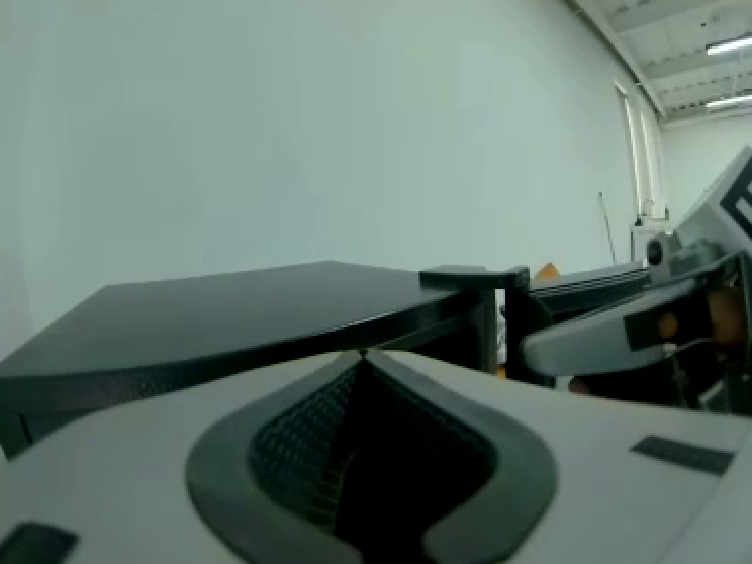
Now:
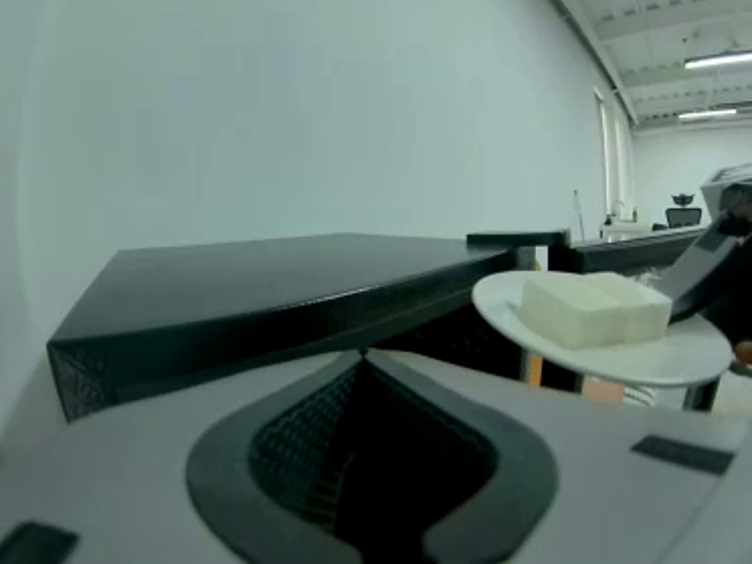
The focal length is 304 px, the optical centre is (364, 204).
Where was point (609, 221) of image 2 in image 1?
[639, 221]
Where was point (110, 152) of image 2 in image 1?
[104, 193]
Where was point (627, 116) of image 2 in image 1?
[653, 109]
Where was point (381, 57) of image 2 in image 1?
[372, 76]
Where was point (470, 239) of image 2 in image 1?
[422, 277]
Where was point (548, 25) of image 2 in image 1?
[559, 23]
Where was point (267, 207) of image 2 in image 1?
[258, 236]
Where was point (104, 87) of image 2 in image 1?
[95, 133]
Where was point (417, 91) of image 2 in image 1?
[414, 107]
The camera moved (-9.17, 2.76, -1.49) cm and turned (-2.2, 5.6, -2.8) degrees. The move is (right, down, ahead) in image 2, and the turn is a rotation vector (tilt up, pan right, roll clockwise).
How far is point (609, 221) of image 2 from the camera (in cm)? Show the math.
In image 1: (639, 221)
Lens distortion: too large to triangulate
Depth by eye ≈ 272.2 cm
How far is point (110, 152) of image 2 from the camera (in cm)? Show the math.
In image 1: (104, 193)
Lens distortion: too large to triangulate
Depth by eye ≈ 44.4 cm
